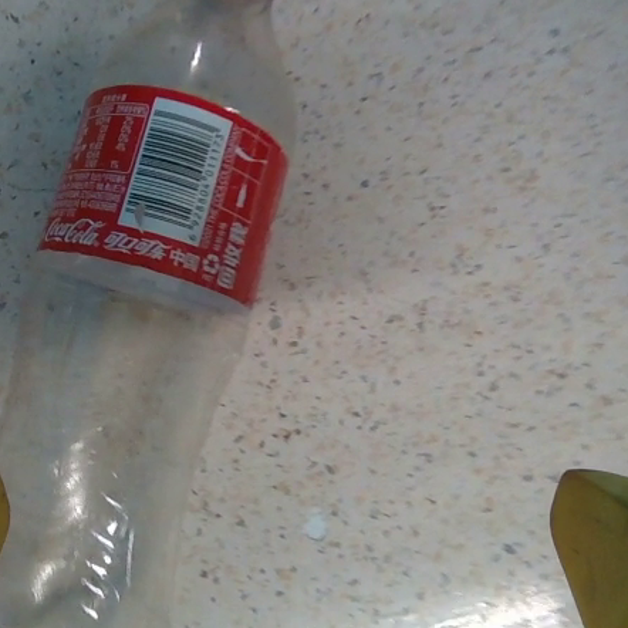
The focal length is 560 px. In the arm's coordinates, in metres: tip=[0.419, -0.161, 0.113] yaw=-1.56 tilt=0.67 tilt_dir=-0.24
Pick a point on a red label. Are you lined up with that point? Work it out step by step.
Red label: at (171, 189)
Spot straight below the gripper: (222, 444)
Offset right in the image ≈ -0.020 m
Offset up in the image ≈ 0.065 m
Image right, in the arm's axes = (cos(yaw), sin(yaw)) = (cos(-1.56), sin(-1.56)) = (0.011, -1.000)
Image up, in the arm's axes = (-sin(yaw), cos(yaw)) = (1.000, 0.011)
Move = offset right · image right + offset up · image up = -0.020 · (0.011, -1.000) + 0.065 · (1.000, 0.011) = (0.065, 0.021) m
Goal = tip + move = (0.419, -0.161) + (0.065, 0.021) = (0.484, -0.140) m
Distance to move = √(0.065² + 0.021²) = 0.068 m
Lined up (within 0.02 m)? 0.068 ≥ 0.02, so no
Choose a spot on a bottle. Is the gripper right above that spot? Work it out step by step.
Bottle: at (148, 260)
Spot straight below the gripper: (222, 444)
Offset right in the image ≈ -0.024 m
Offset up in the image ≈ 0.047 m
Image right, in the arm's axes = (cos(yaw), sin(yaw)) = (cos(-1.56), sin(-1.56)) = (0.011, -1.000)
Image up, in the arm's axes = (-sin(yaw), cos(yaw)) = (1.000, 0.011)
Move = offset right · image right + offset up · image up = -0.024 · (0.011, -1.000) + 0.047 · (1.000, 0.011) = (0.047, 0.025) m
Goal = tip + move = (0.419, -0.161) + (0.047, 0.025) = (0.466, -0.136) m
Distance to move = √(0.047² + 0.025²) = 0.053 m
Lined up (within 0.02 m)? 0.053 ≥ 0.02, so no
